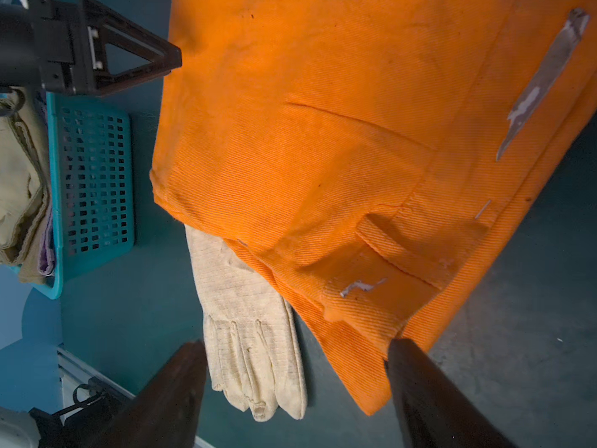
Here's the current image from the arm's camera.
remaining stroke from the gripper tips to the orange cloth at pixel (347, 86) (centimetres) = 14.3
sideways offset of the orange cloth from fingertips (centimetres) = right by 3.4
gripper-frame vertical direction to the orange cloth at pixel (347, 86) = up
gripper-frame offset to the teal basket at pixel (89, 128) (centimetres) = left by 25.8, up by 1.2, forward by 29.7
